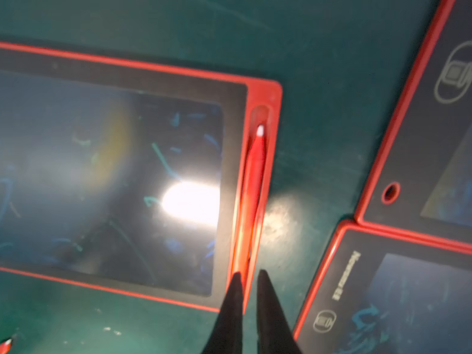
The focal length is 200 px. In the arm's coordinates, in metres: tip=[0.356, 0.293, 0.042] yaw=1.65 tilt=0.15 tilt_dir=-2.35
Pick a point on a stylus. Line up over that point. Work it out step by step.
Stylus: at (256, 155)
Going straight down, the gripper lands at: (258, 248)
Error right in the picture: about -0.003 m
Error up in the picture: about 0.053 m
Picture right, in the arm's axes = (cos(yaw), sin(yaw)) = (cos(1.65), sin(1.65)) = (-0.079, 0.997)
Picture up, in the arm's axes = (-sin(yaw), cos(yaw)) = (-0.997, -0.079)
Move = error right * picture right + error up * picture up = -0.003 * (-0.079, 0.997) + 0.053 * (-0.997, -0.079) = (-0.053, -0.007) m
Goal = tip + move = (0.356, 0.293) + (-0.053, -0.007) = (0.303, 0.286) m
Length of the move = sqrt((-0.053)^2 + (-0.007)^2) = 0.053 m
Already lined up (within 0.02 m)? 0.053 >= 0.02, so no
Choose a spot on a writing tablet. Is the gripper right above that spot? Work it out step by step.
Writing tablet: at (451, 185)
Going straight down, the gripper lands at: (258, 248)
Error right in the picture: about 0.092 m
Error up in the picture: about 0.040 m
Picture right, in the arm's axes = (cos(yaw), sin(yaw)) = (cos(1.65), sin(1.65)) = (-0.079, 0.997)
Picture up, in the arm's axes = (-sin(yaw), cos(yaw)) = (-0.997, -0.079)
Move = error right * picture right + error up * picture up = 0.092 * (-0.079, 0.997) + 0.040 * (-0.997, -0.079) = (-0.047, 0.089) m
Goal = tip + move = (0.356, 0.293) + (-0.047, 0.089) = (0.309, 0.382) m
Length of the move = sqrt((-0.047)^2 + 0.089^2) = 0.101 m
Lined up (within 0.02 m)? 0.101 >= 0.02, so no
